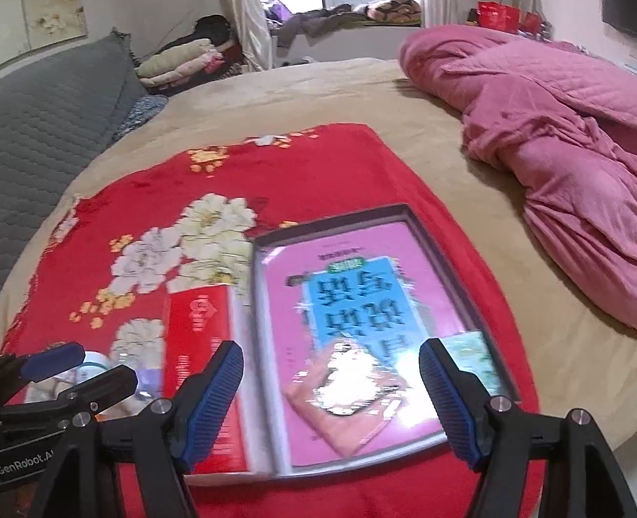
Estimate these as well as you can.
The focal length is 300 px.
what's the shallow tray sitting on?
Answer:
It's on the red floral cloth spread over the bed.
Is the spot at [476, 354] more remote from the camera than pixel [448, 486]? (yes/no)
Answer:
yes
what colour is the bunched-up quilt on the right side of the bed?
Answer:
The quilt is pink.
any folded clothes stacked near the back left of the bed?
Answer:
Yes, there's a stack there.
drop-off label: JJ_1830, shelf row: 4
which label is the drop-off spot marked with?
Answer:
The drop-off label is JJ_1830.
